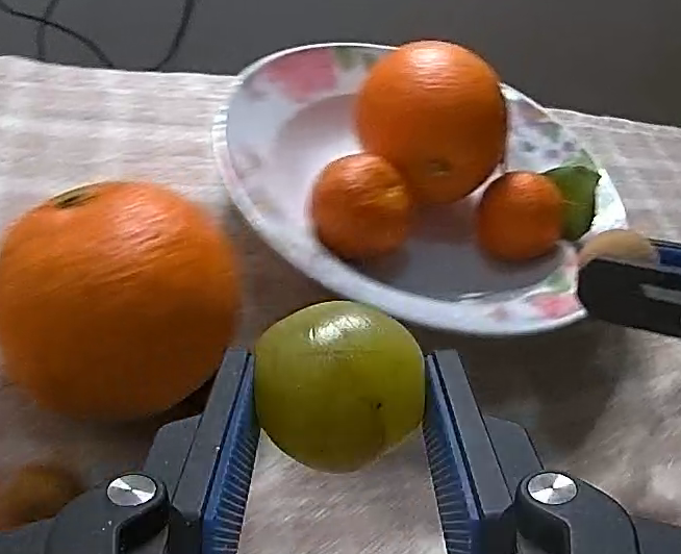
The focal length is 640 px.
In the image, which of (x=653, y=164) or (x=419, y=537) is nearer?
(x=419, y=537)

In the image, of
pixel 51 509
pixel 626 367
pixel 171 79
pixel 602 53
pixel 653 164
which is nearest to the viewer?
pixel 51 509

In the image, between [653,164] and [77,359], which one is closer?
[77,359]

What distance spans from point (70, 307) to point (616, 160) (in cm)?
33.0

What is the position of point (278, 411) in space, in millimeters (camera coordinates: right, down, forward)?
(-11, 23, 109)

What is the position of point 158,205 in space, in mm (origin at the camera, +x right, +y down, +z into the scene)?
(-49, -19, 169)

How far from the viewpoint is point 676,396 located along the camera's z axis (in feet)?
0.800

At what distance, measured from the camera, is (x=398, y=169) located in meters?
0.243

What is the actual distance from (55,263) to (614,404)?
0.205 m

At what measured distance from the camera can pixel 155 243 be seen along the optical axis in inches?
6.24

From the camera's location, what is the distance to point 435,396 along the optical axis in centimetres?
11.1

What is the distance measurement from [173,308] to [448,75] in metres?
0.145

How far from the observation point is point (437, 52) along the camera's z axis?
0.245 meters

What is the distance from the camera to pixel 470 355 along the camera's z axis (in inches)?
9.30

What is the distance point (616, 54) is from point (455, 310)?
2.176ft

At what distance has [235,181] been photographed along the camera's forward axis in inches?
8.58

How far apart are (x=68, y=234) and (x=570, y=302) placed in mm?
171

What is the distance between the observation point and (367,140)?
0.827ft

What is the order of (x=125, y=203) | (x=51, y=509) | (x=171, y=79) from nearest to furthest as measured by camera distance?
1. (x=51, y=509)
2. (x=125, y=203)
3. (x=171, y=79)

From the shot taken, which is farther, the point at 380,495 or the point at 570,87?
the point at 570,87

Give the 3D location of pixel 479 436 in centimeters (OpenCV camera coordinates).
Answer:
(2.1, 2.5, 9.6)

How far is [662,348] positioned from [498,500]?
0.720 feet

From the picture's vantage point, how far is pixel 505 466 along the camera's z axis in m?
0.091
